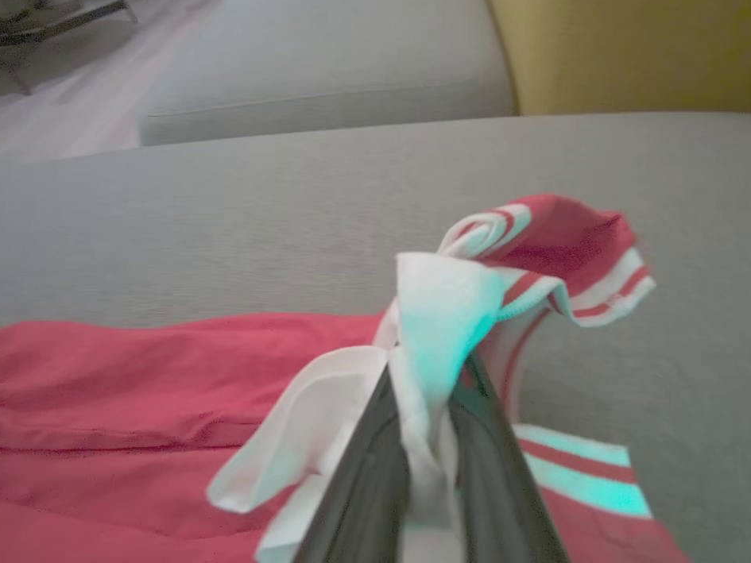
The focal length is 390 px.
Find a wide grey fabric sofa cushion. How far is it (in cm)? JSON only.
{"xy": [305, 59], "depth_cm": 54.6}
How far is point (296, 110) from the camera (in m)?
0.534
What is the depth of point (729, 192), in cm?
29.0
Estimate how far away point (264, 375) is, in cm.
21.0
